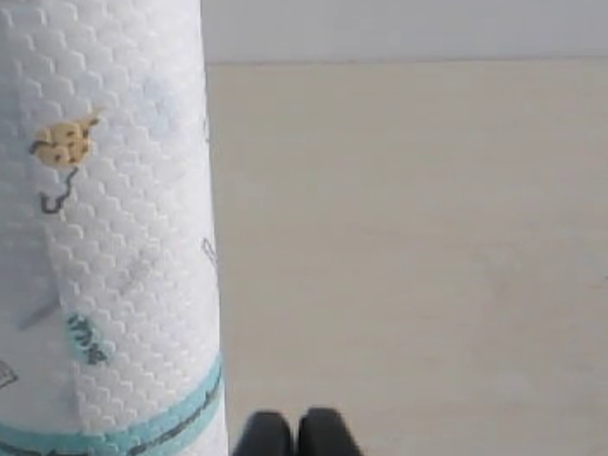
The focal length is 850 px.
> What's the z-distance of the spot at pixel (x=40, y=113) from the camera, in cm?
19.3 centimetres, roughly.
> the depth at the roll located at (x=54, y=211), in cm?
About 20.7 centimetres from the camera.
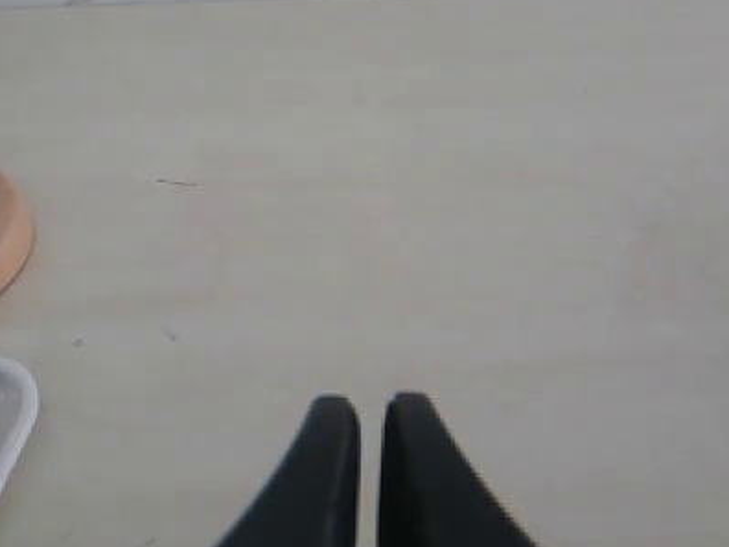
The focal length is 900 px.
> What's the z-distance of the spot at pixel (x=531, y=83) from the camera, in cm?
53.1 centimetres, roughly.
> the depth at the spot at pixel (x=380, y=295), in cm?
About 39.4 centimetres from the camera.
